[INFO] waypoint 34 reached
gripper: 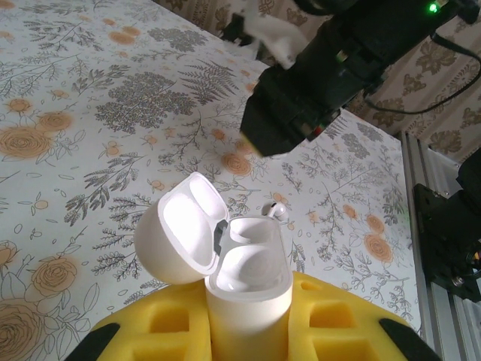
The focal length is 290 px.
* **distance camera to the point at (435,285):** 351 millimeters
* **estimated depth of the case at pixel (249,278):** 75 millimeters
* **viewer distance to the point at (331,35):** 208 millimeters
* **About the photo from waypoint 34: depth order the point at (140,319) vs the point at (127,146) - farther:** the point at (127,146)
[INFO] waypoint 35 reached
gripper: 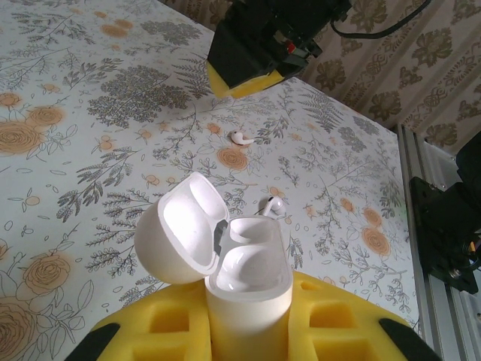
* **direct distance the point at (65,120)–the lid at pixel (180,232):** 297 millimeters
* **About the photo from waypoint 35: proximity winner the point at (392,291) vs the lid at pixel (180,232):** the lid at pixel (180,232)
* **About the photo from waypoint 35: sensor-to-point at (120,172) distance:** 284 millimeters
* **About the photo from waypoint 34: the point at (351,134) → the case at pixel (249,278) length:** 528 millimeters
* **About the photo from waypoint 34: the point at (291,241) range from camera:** 314 millimeters
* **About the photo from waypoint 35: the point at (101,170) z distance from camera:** 278 millimeters
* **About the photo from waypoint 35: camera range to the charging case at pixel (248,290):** 67 millimeters
